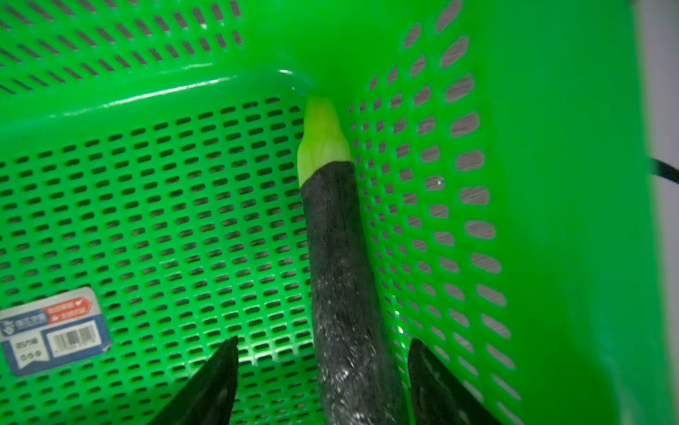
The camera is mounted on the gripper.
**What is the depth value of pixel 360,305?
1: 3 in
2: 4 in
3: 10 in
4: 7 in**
2

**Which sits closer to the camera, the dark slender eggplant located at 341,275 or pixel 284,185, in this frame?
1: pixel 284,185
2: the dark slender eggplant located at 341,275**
2

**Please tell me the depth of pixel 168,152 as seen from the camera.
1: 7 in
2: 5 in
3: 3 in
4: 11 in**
2

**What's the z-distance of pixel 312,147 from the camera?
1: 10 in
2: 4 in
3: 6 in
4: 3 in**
2

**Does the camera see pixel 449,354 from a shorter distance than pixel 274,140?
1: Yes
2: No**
1

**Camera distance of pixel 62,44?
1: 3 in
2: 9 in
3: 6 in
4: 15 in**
1

